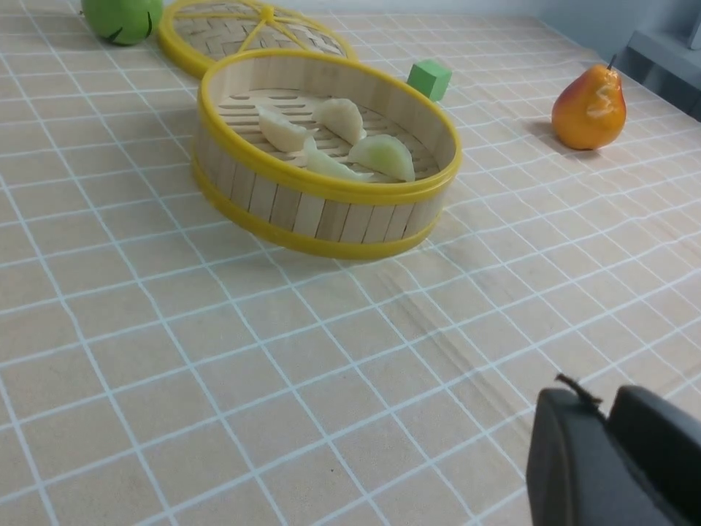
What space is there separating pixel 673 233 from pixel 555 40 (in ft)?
1.662

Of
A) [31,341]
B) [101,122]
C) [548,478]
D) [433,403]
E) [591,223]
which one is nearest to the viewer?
[548,478]

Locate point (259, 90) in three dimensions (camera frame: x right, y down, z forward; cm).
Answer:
(-8.4, -16.0, 61.3)

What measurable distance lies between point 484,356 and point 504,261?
123mm

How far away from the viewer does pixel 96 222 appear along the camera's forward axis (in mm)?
462

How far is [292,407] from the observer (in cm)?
38.7

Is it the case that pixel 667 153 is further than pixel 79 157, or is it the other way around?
pixel 667 153

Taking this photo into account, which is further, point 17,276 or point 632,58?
point 632,58

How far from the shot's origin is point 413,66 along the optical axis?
0.755m

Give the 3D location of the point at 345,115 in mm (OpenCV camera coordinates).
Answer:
(-5, -130, 584)

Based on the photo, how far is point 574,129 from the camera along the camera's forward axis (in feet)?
2.460

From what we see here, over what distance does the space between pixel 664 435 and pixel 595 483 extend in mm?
22

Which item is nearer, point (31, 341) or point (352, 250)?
point (31, 341)

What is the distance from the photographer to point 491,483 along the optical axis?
0.385m

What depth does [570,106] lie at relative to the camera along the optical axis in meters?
0.748

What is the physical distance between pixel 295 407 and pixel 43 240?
0.667 feet

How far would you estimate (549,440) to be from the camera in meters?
0.105

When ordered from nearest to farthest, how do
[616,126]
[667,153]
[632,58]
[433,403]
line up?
[433,403], [616,126], [667,153], [632,58]

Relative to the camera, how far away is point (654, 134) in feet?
2.858

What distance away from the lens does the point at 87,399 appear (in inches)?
13.96

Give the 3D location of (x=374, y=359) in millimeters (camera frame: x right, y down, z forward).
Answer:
(16, 63, 434)

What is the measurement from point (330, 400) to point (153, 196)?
0.217 m

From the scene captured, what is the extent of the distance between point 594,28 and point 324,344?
1042mm
